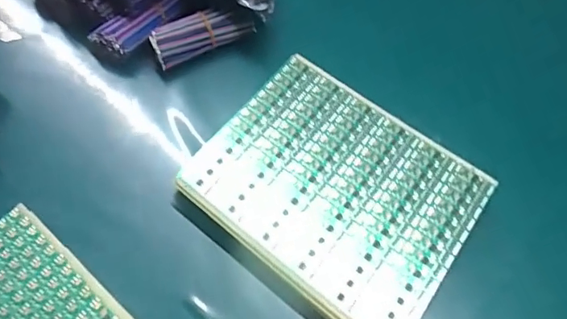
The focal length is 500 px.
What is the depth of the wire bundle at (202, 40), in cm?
48.4
